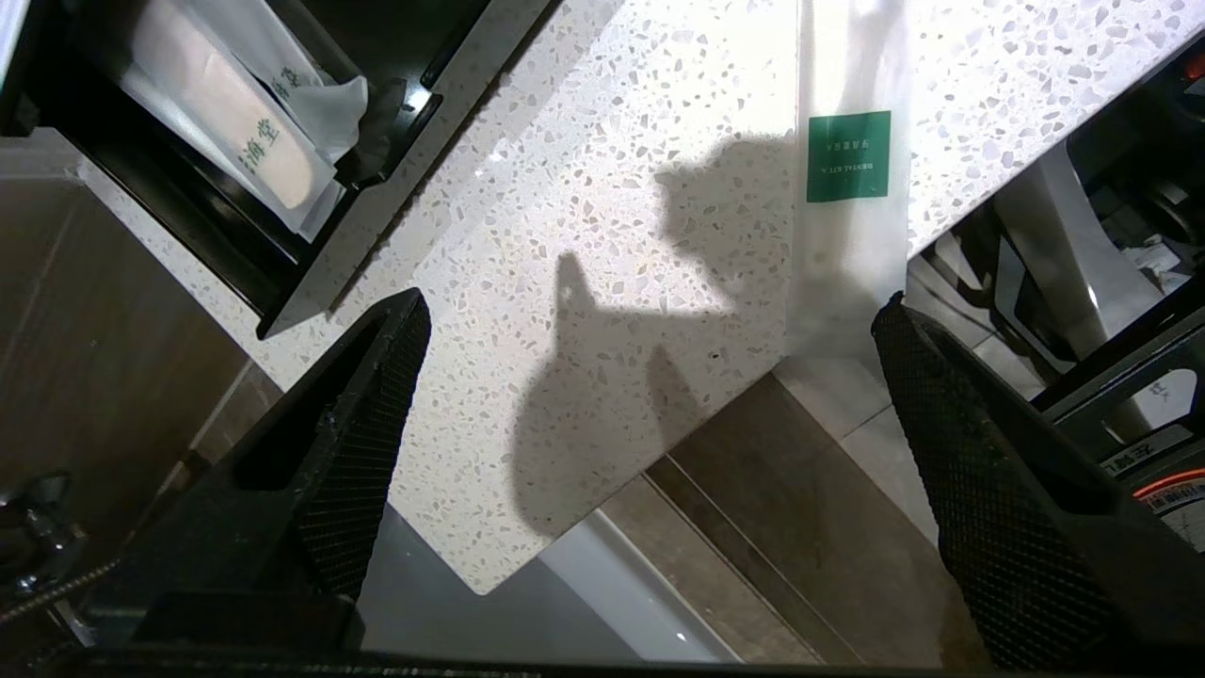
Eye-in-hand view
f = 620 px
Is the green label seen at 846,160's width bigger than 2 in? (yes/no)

no

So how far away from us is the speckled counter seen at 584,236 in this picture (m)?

~0.250 m

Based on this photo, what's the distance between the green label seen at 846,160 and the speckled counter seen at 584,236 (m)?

~0.102 m

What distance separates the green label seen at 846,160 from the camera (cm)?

~20.7 cm

